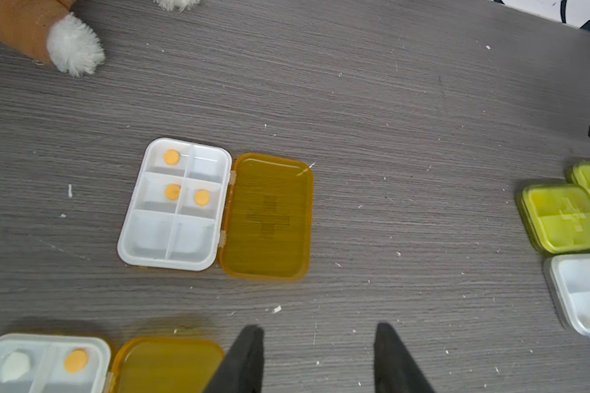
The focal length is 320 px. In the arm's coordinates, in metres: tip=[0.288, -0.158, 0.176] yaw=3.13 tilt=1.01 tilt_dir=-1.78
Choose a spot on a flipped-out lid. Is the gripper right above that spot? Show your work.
Flipped-out lid: at (269, 202)
Where the gripper would land: (242, 350)
Gap right in the image ≈ 0.013 m
Gap up in the image ≈ 0.106 m
Image right, in the arm's axes = (cos(yaw), sin(yaw)) = (cos(3.13), sin(3.13)) = (-1.000, 0.012)
Image up, in the arm's axes = (-sin(yaw), cos(yaw)) = (-0.012, -1.000)
Move = gap right × image right + gap up × image up = 0.013 × (-1.000, 0.012) + 0.106 × (-0.012, -1.000) = (-0.014, -0.106) m
Target = tip + move = (0.288, -0.158) + (-0.014, -0.106) = (0.274, -0.264) m
Distance to move = √((-0.014)² + (-0.106)²) = 0.107 m
Lined up (within 0.02 m)? 0.107 ≥ 0.02, so no
